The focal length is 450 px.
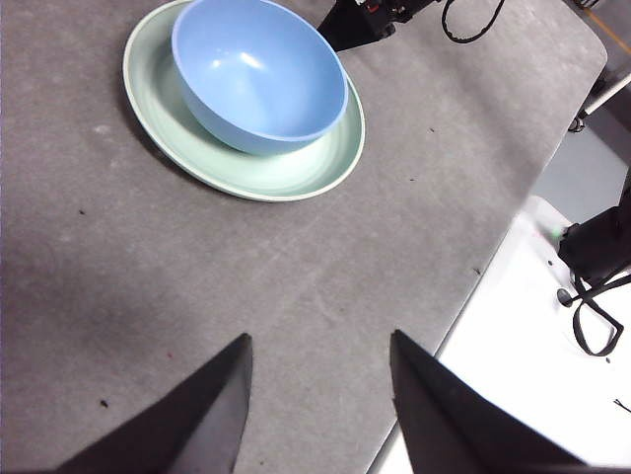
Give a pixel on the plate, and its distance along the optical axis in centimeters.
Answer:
[286, 178], 37.1 centimeters

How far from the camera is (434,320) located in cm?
37.7

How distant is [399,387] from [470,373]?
291mm

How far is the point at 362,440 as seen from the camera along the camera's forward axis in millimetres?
309

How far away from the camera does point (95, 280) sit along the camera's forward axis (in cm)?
28.0

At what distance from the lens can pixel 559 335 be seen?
432mm

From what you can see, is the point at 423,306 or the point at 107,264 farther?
the point at 423,306

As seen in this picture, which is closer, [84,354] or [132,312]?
[84,354]

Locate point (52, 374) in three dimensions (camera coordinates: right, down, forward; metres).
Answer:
(-0.151, 0.076, 0.251)

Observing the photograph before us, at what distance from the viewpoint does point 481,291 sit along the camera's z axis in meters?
0.413

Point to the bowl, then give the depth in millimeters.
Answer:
(258, 74), 404 millimeters

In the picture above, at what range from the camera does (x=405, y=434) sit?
0.352 feet

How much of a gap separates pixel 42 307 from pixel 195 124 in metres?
0.172

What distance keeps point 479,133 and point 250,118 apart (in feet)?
0.910

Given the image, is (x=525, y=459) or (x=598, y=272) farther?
(x=598, y=272)

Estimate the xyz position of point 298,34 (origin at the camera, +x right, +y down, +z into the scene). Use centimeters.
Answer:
(-2.1, -17.6, 39.0)

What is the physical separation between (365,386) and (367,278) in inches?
3.35

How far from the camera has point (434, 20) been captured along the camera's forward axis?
582 mm

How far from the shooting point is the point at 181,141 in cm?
34.2
